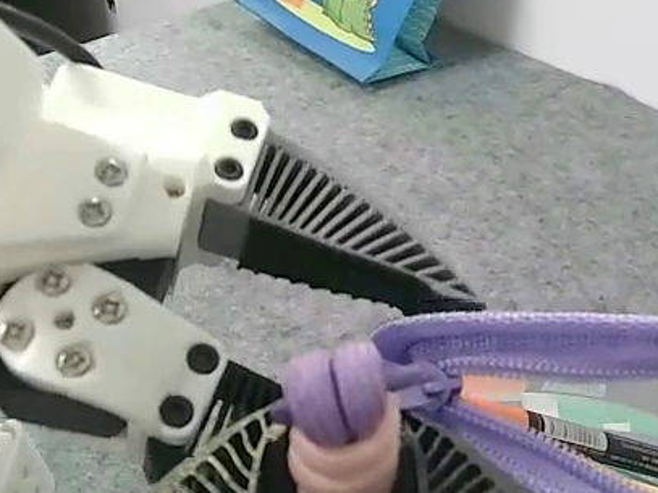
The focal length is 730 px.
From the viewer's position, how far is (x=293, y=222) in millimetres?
162

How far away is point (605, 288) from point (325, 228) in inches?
11.14

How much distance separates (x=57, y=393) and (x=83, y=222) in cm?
3.1

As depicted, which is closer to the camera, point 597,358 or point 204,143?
point 597,358

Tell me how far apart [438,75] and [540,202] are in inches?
7.48

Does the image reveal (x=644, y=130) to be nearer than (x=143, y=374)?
No

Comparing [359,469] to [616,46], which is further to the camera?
[616,46]

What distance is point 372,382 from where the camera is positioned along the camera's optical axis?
4.45 inches

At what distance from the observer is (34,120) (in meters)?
0.130

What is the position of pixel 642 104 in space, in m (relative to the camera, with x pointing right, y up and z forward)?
(0.243, 0.110, 0.553)

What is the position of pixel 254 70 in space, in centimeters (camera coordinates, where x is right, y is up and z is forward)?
(-6.2, 14.8, 62.8)

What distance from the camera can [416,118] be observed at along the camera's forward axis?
1.815ft

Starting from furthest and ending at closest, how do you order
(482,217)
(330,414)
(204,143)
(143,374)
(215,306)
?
1. (482,217)
2. (215,306)
3. (204,143)
4. (143,374)
5. (330,414)

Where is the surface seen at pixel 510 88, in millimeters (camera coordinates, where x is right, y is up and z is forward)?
(146, 128, 584)

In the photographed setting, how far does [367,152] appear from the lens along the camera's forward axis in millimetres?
519

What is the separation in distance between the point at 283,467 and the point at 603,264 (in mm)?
341

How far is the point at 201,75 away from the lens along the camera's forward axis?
0.627 m

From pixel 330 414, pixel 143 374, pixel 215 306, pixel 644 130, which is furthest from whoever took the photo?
pixel 644 130

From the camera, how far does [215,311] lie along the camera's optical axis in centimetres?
40.3

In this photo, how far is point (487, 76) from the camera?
1.972 ft

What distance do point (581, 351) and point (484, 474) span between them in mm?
33

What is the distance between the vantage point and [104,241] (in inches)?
5.16

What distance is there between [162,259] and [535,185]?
0.379 metres
